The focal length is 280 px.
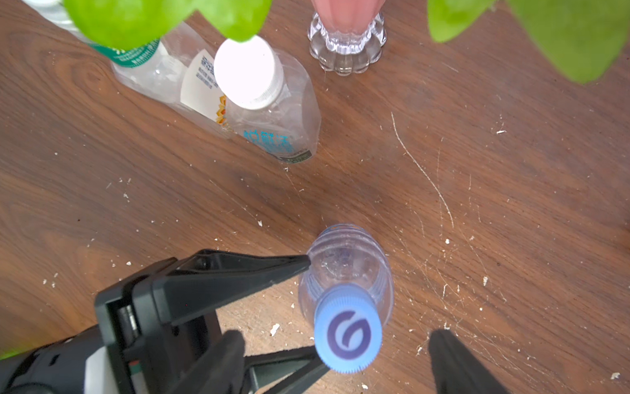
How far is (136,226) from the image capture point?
0.342m

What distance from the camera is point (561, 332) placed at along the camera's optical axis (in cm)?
31.5

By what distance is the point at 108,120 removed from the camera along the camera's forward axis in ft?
1.149

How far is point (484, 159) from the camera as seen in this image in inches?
12.89

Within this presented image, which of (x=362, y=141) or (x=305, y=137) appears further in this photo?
(x=362, y=141)

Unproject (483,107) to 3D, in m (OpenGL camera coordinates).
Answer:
(0.206, 0.103, -0.331)

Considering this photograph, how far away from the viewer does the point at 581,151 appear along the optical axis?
0.322 metres

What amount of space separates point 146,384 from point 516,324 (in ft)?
1.192

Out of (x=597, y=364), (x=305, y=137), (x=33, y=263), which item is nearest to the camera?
(x=305, y=137)

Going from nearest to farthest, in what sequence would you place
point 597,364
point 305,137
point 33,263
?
point 305,137 < point 597,364 < point 33,263

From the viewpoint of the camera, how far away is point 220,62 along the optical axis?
0.585 feet

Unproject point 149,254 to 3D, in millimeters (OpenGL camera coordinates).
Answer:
(-195, -62, -340)

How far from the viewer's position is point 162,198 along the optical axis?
34.3 centimetres

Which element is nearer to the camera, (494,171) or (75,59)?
(494,171)

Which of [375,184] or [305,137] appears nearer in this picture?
[305,137]

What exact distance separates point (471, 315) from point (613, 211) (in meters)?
0.205

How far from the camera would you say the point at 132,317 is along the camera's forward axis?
0.138 metres

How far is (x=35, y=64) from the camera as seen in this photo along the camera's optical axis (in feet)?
1.173

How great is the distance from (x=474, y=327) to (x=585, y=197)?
19.7 centimetres

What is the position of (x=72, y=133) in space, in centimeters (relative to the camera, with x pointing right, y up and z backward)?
(-29.7, 7.3, -35.1)

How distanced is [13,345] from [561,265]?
64.1 cm

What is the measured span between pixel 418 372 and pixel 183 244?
0.304 m

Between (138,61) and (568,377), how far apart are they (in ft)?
1.664
